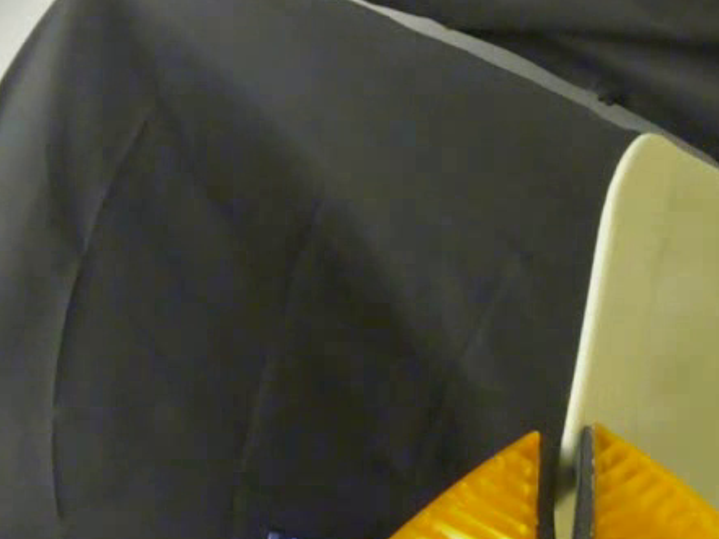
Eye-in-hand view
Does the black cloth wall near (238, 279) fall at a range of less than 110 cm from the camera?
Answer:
Yes
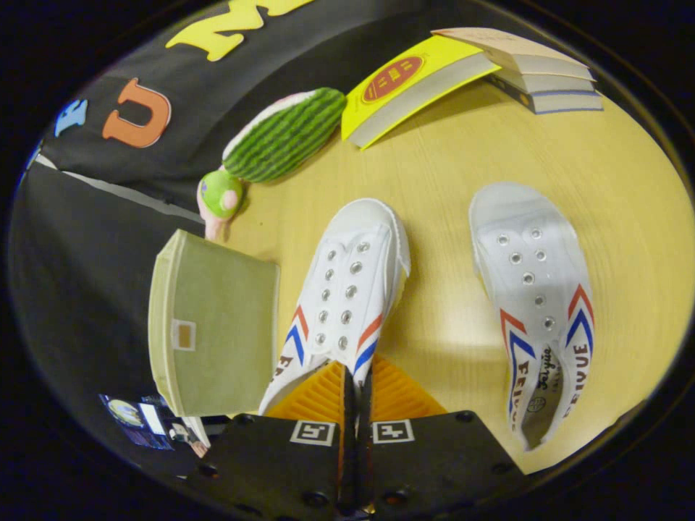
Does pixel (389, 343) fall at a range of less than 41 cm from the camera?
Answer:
Yes
